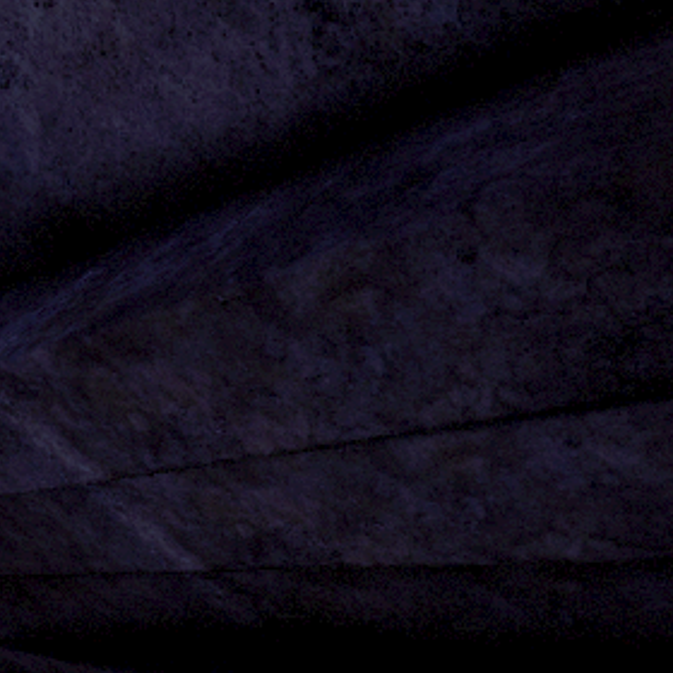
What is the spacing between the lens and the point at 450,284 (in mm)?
908

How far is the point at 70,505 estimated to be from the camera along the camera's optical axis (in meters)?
1.66

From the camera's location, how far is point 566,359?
0.91 metres

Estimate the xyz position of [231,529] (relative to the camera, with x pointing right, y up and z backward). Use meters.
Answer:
(-0.20, -0.38, -1.46)

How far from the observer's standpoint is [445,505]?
1.16m

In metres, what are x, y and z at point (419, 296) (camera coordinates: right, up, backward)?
(0.10, 0.04, -0.94)

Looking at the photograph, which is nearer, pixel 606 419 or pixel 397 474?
pixel 606 419

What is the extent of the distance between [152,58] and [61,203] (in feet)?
1.64

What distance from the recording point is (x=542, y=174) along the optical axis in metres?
0.81

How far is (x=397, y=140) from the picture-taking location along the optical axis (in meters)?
1.21

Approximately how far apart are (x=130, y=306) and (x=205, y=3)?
0.52 metres

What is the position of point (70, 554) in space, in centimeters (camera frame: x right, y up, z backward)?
(-62, -53, -183)

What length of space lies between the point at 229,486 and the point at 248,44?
0.75 meters

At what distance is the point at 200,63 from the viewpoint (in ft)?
4.67

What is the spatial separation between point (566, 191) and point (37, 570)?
1733 millimetres

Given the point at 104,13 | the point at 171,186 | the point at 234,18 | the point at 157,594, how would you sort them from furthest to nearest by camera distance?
the point at 157,594, the point at 171,186, the point at 104,13, the point at 234,18

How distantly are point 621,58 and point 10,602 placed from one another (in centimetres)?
210

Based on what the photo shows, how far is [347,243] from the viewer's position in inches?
37.3

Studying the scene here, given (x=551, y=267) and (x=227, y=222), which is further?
(x=227, y=222)

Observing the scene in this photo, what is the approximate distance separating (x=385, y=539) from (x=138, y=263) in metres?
0.67

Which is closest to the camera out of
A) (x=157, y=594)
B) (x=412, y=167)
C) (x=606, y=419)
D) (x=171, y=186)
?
(x=606, y=419)

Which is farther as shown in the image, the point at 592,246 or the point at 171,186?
the point at 171,186

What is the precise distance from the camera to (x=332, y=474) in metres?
1.22
